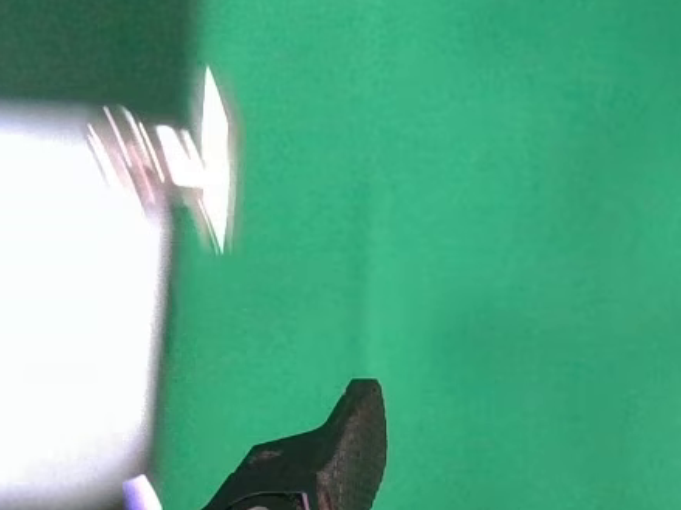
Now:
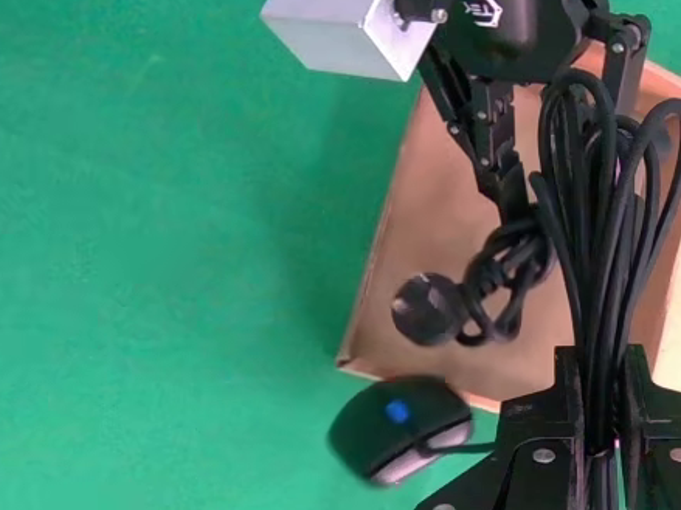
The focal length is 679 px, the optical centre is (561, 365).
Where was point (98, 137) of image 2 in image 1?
[573, 83]
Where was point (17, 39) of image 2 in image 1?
[489, 21]
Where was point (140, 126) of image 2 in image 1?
[601, 61]
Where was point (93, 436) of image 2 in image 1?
[658, 363]
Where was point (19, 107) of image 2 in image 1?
[508, 79]
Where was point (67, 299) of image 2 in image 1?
[597, 239]
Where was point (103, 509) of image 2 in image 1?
out of view
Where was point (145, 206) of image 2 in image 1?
[629, 134]
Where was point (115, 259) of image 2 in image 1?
[622, 190]
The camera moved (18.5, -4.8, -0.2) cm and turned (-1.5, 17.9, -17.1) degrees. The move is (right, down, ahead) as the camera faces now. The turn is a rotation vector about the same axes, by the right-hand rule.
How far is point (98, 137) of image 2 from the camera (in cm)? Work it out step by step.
In image 1: (573, 83)
Lens distortion: small
Without the rotation = (573, 83) rotated by (1.5, -17.9, 17.1) degrees = (448, 39)
Disparity in x = 448 - 98 = 350 px
Pixels from centre = 448 - 561 = -113 px
Depth = (focal length * move right - pixels from centre * move ahead) / disparity = (679 * 18.5 - (-113) * (-0.2)) / 350 = (12561.5 - 22.6) / 350 = 12538.9 / 350 = 35.8 cm
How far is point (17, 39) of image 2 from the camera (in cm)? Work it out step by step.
In image 1: (489, 21)
Lens distortion: small
Without the rotation = (489, 21) rotated by (1.5, -17.9, 17.1) degrees = (381, -63)
Disparity in x = 381 - 17 = 364 px
Pixels from centre = 381 - 561 = -180 px
Depth = (focal length * move right - pixels from centre * move ahead) / disparity = (679 * 18.5 - (-180) * (-0.2)) / 364 = (12561.5 - 36) / 364 = 12525.5 / 364 = 34.4 cm
